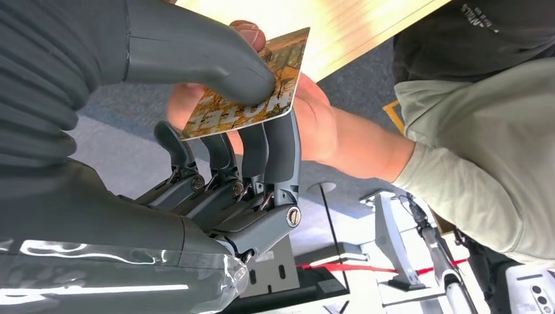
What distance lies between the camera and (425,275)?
3.87 meters

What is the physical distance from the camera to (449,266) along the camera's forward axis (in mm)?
1518

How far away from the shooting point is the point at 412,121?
2.386ft

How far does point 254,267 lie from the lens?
3.287 ft

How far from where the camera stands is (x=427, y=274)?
387.9 cm

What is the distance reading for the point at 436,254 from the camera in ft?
5.17

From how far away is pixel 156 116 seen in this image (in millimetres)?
1662

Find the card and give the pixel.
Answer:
(286, 68)
